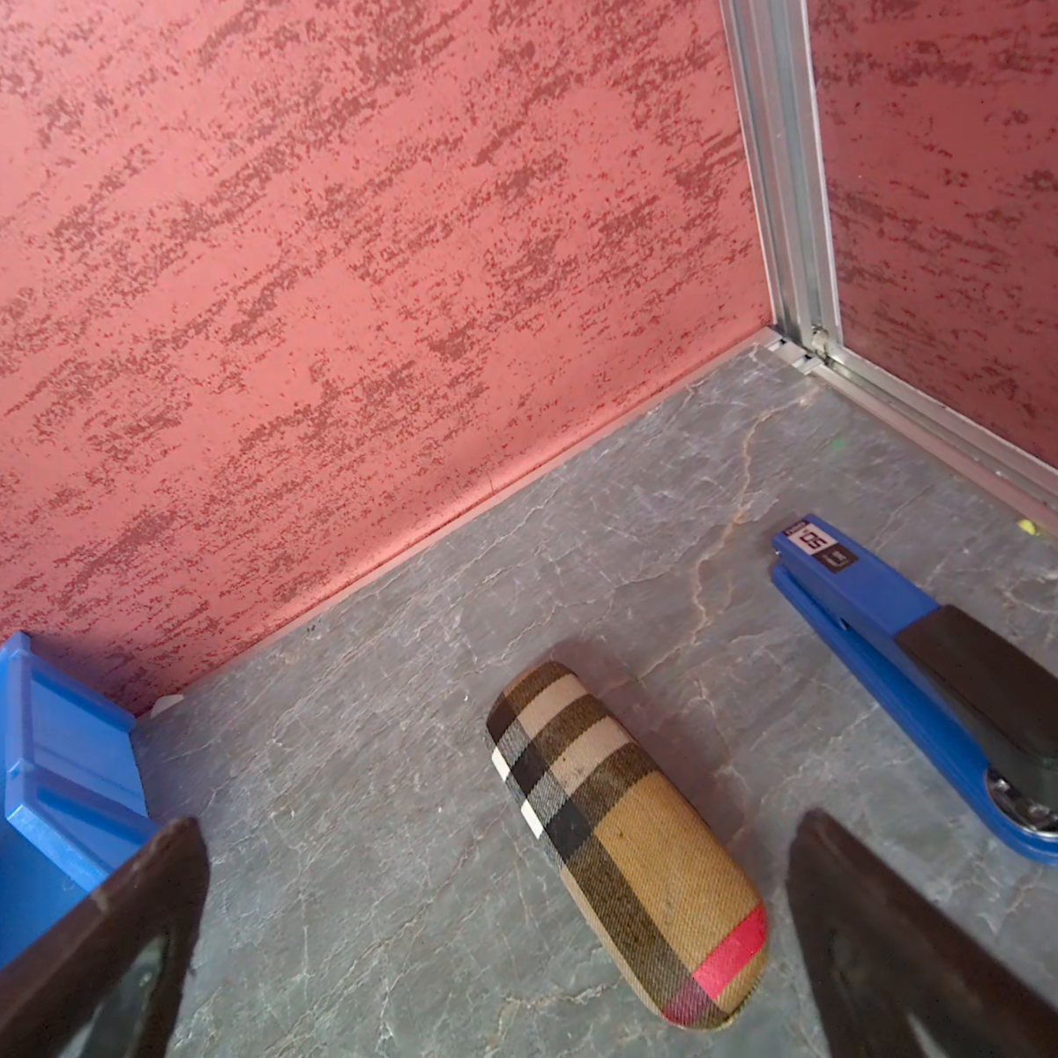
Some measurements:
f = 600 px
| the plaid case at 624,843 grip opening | 6.1 centimeters. |
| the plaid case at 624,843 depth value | 24.3 centimeters. |
